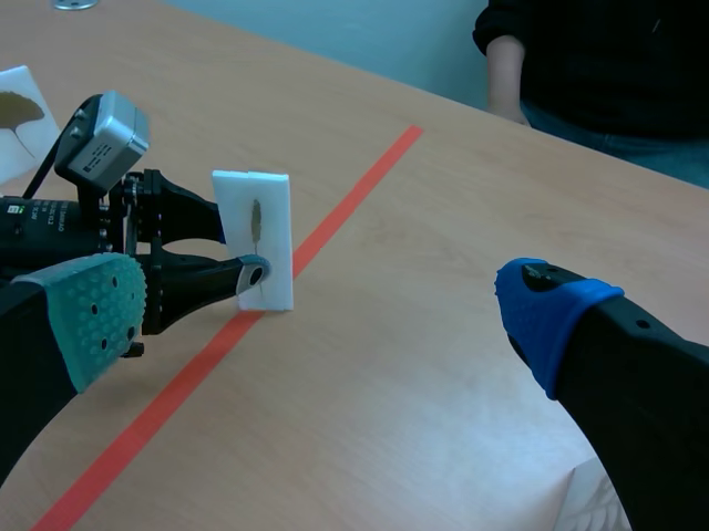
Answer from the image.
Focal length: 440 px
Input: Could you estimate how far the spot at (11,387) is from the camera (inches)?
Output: ~3 in
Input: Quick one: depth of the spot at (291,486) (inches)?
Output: ~12 in
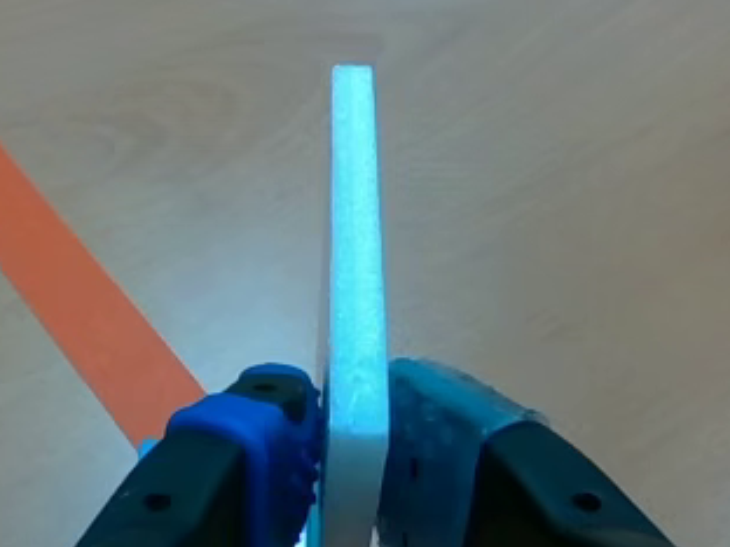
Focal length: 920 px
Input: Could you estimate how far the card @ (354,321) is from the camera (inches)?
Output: ~4 in
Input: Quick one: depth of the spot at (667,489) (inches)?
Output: ~8 in
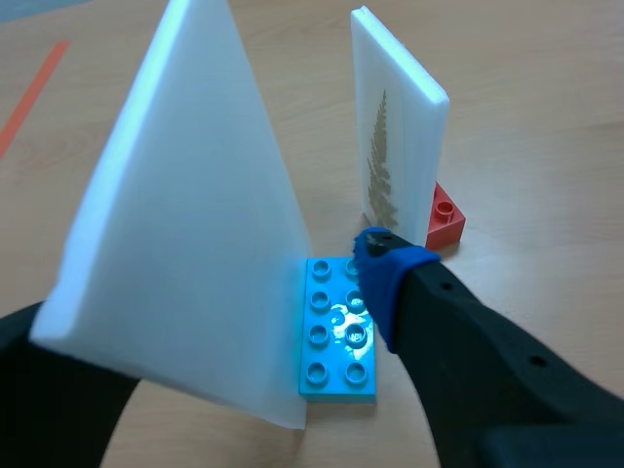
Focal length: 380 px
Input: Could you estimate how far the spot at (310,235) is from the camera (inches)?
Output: ~9 in
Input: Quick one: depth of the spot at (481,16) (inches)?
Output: ~12 in
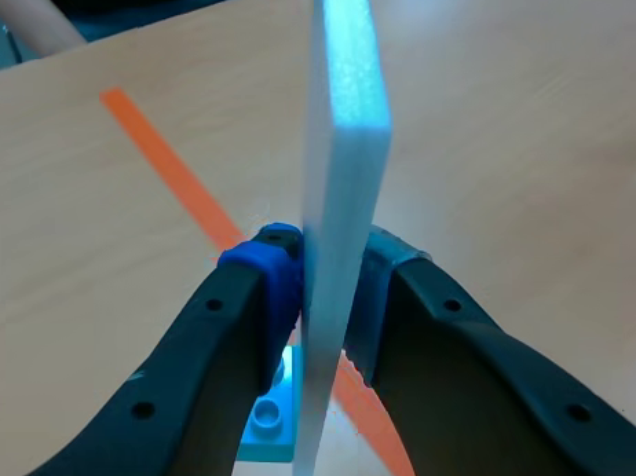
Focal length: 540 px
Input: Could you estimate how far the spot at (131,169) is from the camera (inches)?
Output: ~15 in
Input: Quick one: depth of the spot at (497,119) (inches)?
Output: ~17 in
